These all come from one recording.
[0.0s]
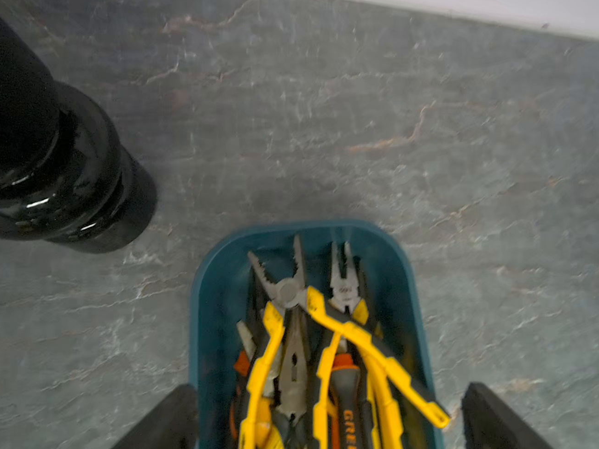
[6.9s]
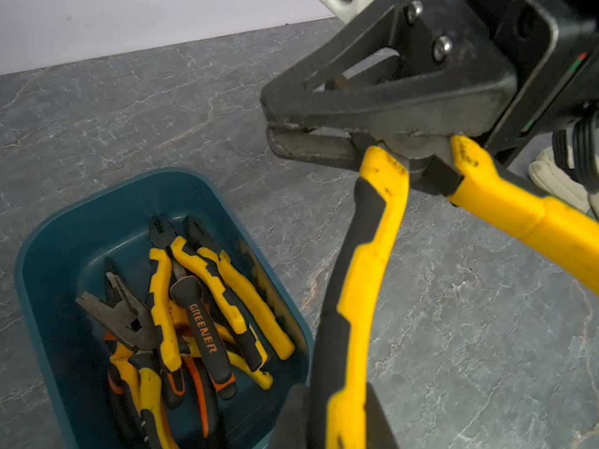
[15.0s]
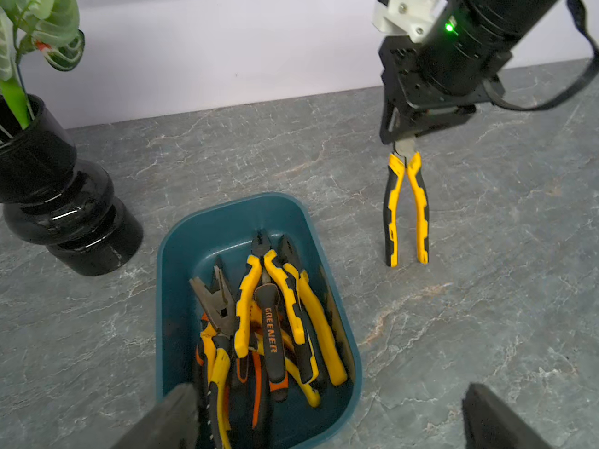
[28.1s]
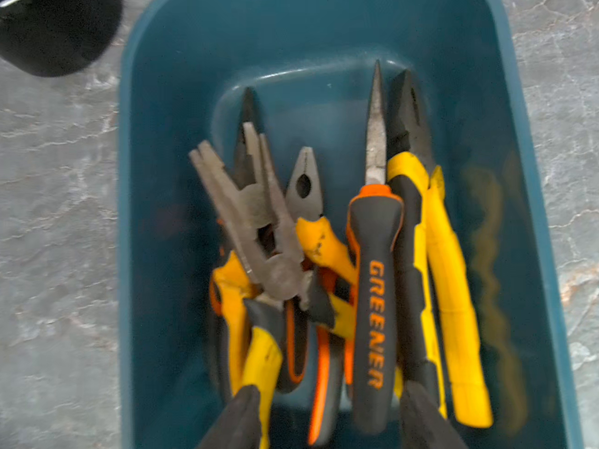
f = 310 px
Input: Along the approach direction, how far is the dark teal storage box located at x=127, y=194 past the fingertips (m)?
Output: 0.057 m along the approach axis.
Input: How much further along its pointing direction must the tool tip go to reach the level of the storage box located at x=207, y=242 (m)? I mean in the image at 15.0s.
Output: Around 0.269 m forward.
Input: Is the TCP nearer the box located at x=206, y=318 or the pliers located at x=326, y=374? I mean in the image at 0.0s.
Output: My pick is the pliers.
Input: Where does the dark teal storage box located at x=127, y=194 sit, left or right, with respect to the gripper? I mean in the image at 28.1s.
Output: I'm going with left.
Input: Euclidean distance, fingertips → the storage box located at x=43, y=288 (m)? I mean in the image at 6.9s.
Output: It's 0.275 m.
